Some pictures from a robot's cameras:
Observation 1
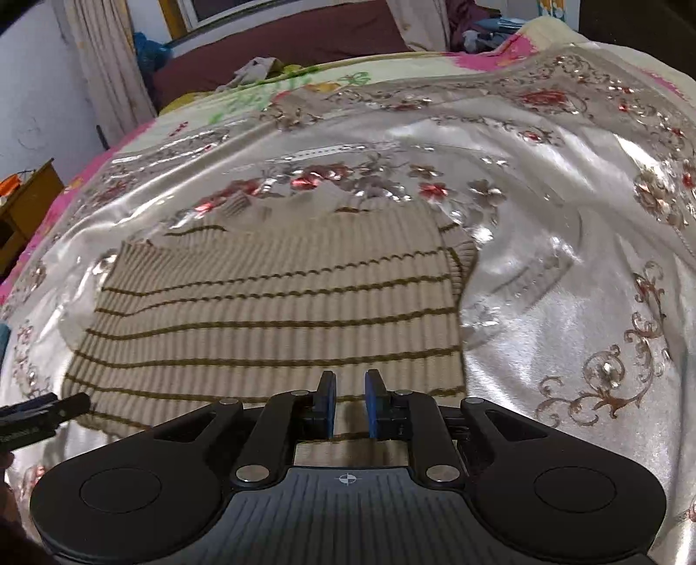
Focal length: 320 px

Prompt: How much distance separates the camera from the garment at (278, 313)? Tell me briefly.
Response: The camera is 22.2 cm from the garment at (278, 313).

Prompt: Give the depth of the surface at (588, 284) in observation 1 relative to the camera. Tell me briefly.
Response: Roughly 21.0 cm from the viewpoint.

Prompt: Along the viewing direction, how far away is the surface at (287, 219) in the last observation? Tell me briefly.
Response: About 32.5 cm.

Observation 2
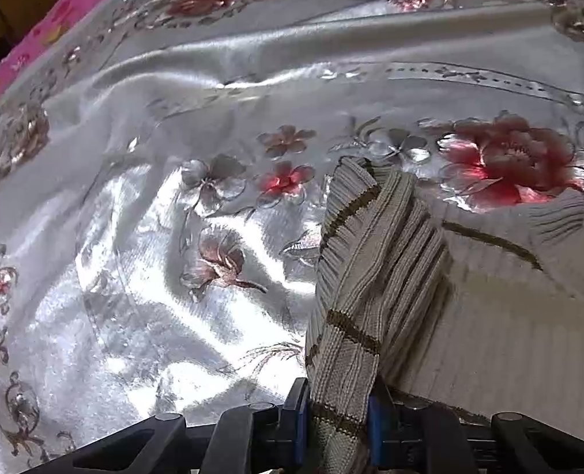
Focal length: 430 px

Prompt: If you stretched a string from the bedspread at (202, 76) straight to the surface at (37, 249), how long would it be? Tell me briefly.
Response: Looks like 20.2 cm.

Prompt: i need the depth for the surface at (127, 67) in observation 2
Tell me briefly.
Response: 37.8 cm from the camera.

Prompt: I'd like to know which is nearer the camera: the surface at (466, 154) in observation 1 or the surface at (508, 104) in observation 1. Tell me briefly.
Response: That's the surface at (466, 154) in observation 1.

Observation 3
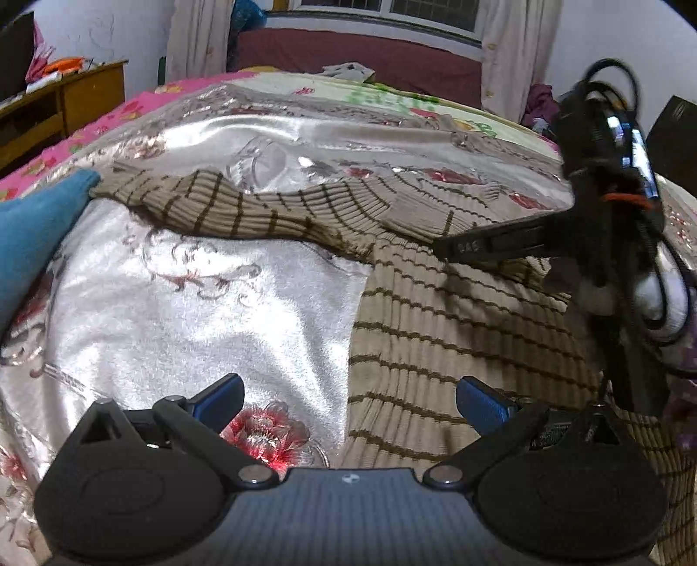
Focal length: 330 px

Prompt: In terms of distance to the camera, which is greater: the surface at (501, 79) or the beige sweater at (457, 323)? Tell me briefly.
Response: The surface at (501, 79) is the farther one.

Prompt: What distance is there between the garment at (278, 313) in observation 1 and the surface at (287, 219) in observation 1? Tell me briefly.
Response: Just about 14.0 cm.

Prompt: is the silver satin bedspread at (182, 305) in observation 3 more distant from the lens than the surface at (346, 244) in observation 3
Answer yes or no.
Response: No

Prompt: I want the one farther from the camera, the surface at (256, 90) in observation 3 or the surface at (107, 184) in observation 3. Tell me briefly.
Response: The surface at (256, 90) in observation 3 is more distant.

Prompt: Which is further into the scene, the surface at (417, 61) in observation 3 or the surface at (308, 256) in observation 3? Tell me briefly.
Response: The farther one is the surface at (417, 61) in observation 3.

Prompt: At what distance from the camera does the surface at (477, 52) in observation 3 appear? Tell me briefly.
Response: Its depth is about 146.2 cm.

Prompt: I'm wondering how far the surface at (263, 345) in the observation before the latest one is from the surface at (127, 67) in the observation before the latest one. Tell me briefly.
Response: About 30.8 cm apart.

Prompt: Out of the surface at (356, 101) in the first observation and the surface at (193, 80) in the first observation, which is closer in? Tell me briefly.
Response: the surface at (356, 101) in the first observation

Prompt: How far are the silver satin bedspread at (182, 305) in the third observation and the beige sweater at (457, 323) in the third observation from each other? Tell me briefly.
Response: Around 19.2 cm, point to point.

